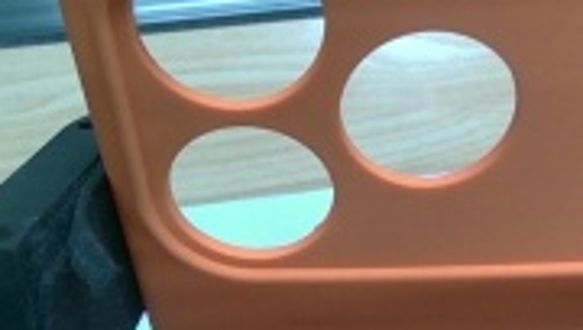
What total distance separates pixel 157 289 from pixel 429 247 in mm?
33

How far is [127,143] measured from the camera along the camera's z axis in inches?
2.99

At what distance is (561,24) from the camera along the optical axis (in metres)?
0.064

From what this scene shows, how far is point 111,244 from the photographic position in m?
0.083

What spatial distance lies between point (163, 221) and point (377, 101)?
236 millimetres

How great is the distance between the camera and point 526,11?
6.4 cm

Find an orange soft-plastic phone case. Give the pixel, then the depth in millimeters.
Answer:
(487, 231), 78 millimeters

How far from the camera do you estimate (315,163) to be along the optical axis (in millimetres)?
292

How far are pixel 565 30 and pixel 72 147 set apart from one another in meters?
0.057

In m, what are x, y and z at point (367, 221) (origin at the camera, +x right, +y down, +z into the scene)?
(0.009, 0.006, 0.079)

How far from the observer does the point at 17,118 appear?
0.306 meters

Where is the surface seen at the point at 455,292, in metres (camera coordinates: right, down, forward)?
(0.020, 0.015, 0.083)

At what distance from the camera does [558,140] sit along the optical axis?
0.234 feet

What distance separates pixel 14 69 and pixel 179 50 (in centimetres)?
7.1

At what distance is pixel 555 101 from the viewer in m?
0.069
